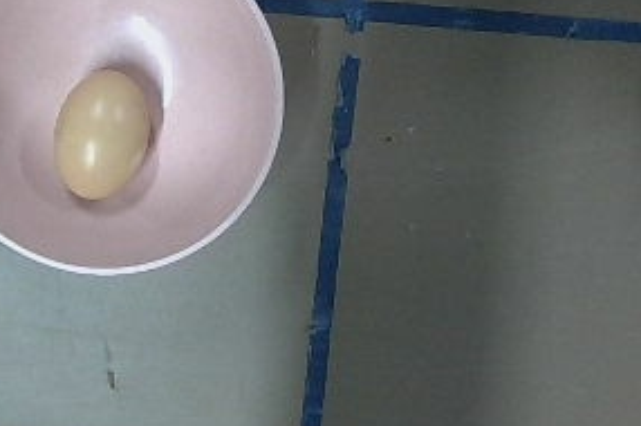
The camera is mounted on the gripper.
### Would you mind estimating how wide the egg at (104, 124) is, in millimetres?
Around 42 mm across.

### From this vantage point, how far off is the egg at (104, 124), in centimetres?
Depth: 46.3 cm.

